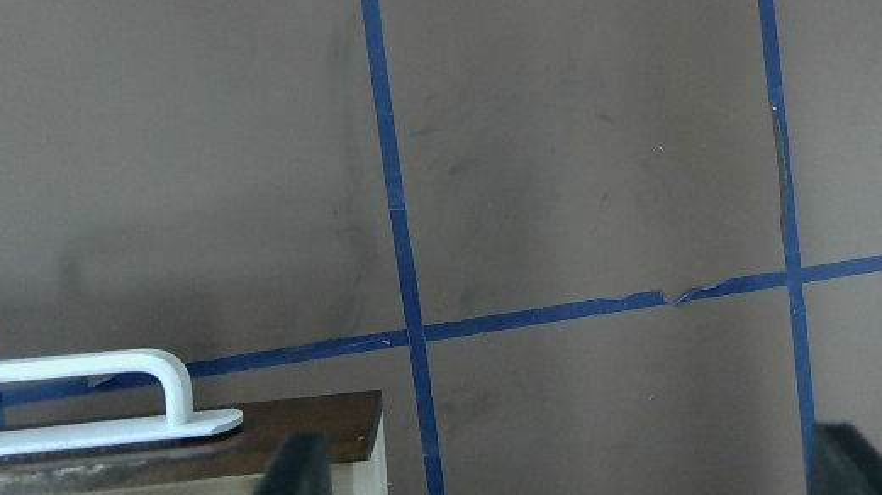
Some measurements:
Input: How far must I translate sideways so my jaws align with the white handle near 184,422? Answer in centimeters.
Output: left 14.2
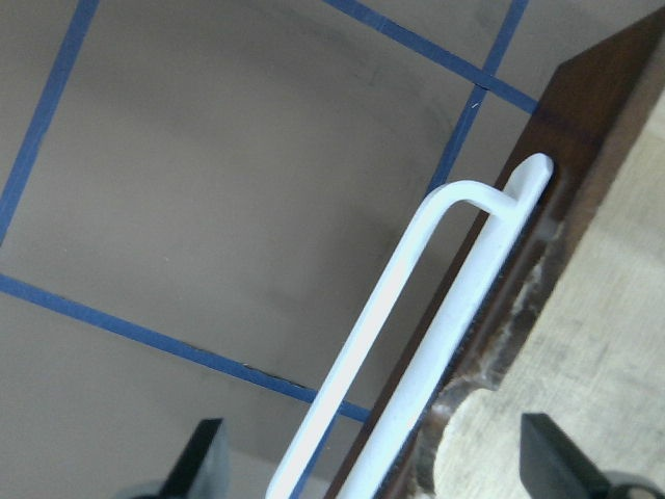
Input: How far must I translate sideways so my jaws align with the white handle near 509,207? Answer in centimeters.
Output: right 5.3
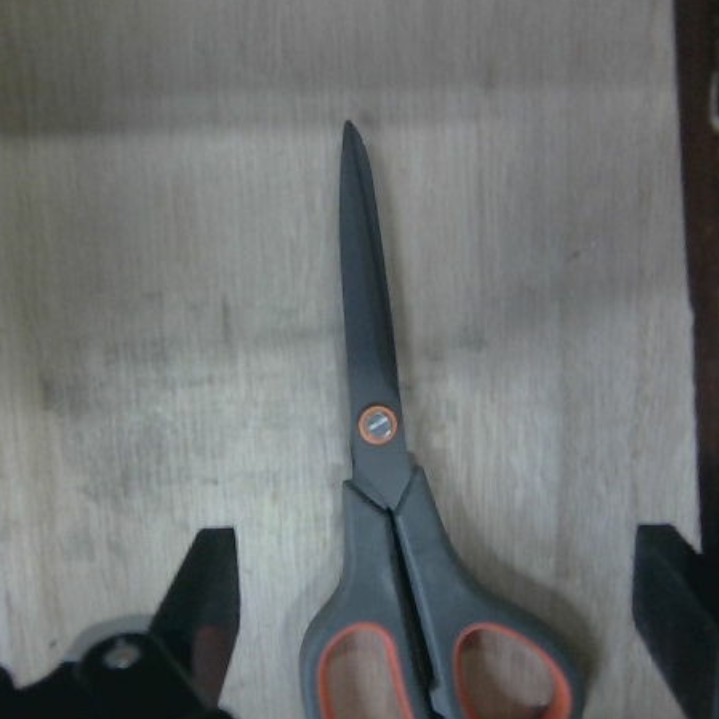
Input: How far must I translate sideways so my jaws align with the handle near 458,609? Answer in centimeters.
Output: right 1.1
